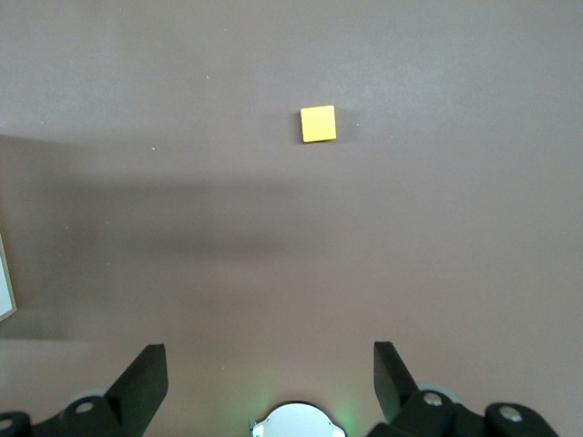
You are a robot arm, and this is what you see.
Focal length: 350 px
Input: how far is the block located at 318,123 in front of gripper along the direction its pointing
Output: around 39.1 cm
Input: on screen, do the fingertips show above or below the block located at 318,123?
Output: below
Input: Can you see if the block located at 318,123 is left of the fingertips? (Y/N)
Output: N
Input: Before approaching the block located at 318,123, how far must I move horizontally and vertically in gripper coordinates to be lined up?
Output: right: 5.2 cm and up: 16.2 cm
